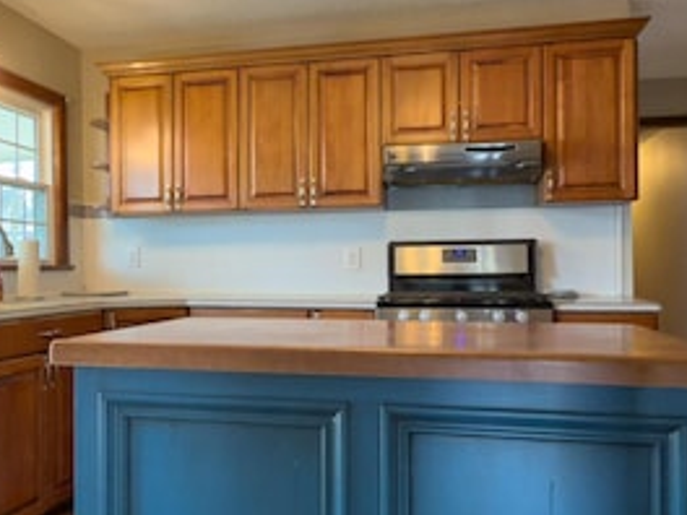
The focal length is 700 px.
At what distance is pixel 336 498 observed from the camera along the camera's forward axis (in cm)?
122

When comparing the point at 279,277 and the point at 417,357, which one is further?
the point at 279,277

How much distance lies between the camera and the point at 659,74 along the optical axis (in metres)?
5.22

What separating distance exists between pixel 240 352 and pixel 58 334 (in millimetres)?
1888

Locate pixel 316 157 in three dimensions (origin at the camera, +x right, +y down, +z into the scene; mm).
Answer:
(-162, -518, 3641)

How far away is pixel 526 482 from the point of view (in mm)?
1171

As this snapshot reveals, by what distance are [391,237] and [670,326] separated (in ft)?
13.6

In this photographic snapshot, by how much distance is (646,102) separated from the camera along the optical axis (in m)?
5.38

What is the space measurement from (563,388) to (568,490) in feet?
0.56

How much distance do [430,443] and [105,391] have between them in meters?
0.61

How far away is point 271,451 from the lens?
1.24m

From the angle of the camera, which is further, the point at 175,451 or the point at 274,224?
the point at 274,224

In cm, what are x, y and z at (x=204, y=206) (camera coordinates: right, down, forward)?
(-78, -27, 376)

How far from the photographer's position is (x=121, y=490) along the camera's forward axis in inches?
50.5

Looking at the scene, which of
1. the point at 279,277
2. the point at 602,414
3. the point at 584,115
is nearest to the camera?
the point at 602,414

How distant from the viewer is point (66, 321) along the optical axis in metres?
2.88

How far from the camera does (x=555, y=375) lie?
111 cm

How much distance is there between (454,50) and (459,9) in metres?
0.42

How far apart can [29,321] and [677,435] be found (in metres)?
2.29

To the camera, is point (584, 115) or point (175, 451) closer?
point (175, 451)

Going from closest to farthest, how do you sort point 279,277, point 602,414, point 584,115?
point 602,414 → point 584,115 → point 279,277

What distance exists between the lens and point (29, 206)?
148 inches

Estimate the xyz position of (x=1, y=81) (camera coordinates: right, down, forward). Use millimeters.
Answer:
(-1738, -883, 3415)
